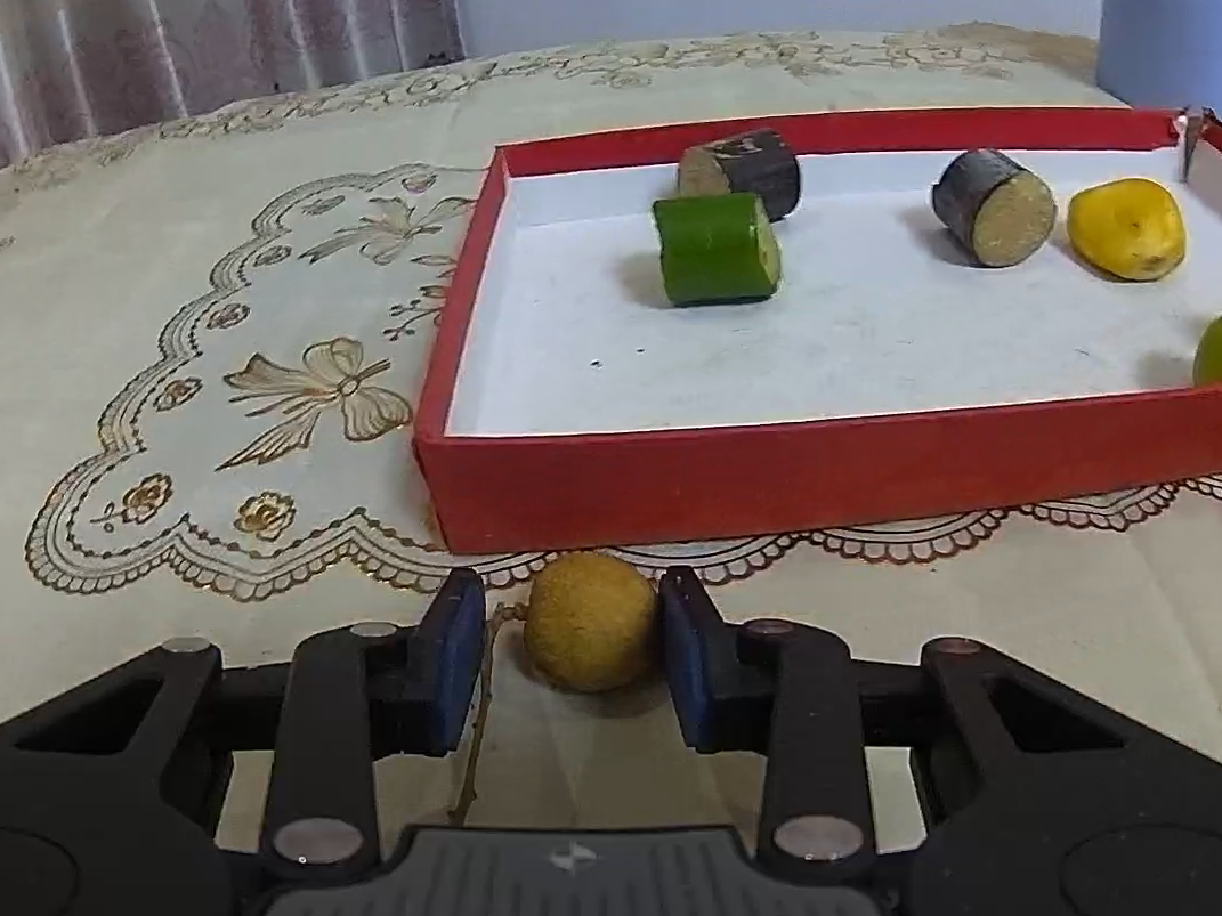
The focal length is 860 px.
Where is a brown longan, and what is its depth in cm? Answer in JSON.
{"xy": [590, 622], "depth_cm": 14.2}
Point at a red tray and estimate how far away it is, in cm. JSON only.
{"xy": [875, 451], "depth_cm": 16.8}
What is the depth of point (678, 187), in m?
0.327
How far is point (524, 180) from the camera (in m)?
0.330
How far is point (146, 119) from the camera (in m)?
0.893
